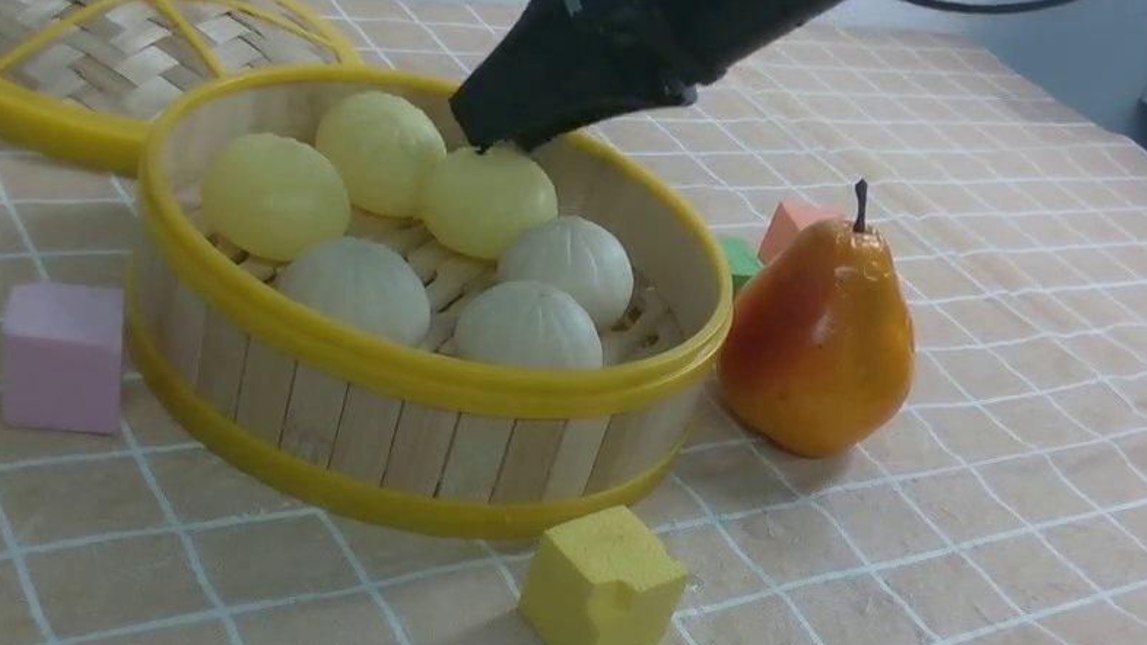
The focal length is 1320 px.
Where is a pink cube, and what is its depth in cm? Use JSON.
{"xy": [63, 358], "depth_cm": 41.1}
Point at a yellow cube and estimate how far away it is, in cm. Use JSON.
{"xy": [603, 590], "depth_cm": 39.0}
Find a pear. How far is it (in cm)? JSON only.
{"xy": [815, 339], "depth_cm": 49.9}
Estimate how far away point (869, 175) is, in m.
0.80
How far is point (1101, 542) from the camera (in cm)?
55.5
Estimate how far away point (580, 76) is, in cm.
47.1
